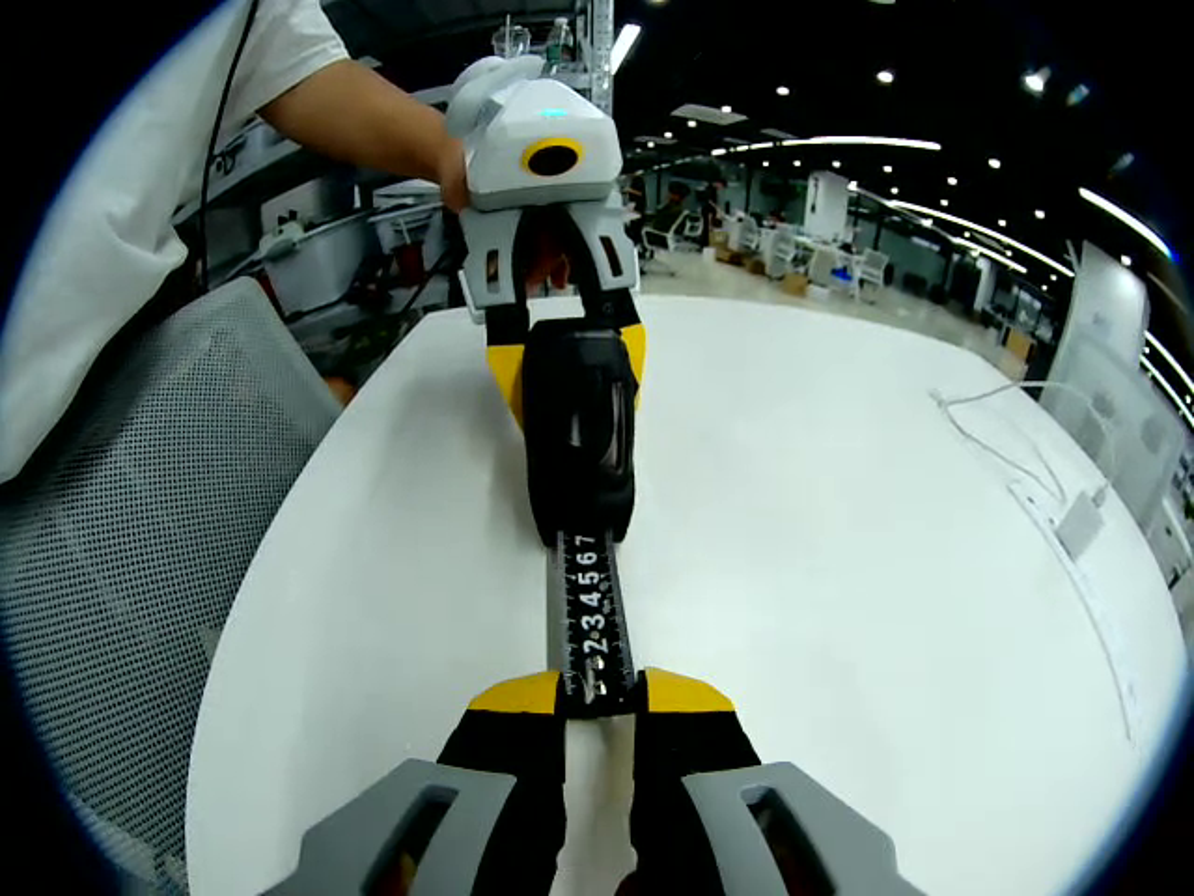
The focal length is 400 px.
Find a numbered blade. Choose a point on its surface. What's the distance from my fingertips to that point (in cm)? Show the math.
Where the fingertips would meet: at (613, 653), depth ≈ 12.5 cm
Numbered blade: at (594, 661), depth ≈ 11.6 cm
Forward = object depth - fingertip depth = 11.6 - 12.5 = -0.9 cm
Right of the fingertips ≈ -0.7 cm
Down from the fingertips ≈ -0.2 cm
Distance = √(forward² + right² + down²) = √((-0.9)² + (-0.7)² + (-0.2)²) = 1.2 cm
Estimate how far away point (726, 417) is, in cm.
26.4
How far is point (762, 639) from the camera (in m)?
0.14
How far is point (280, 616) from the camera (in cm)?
13.0
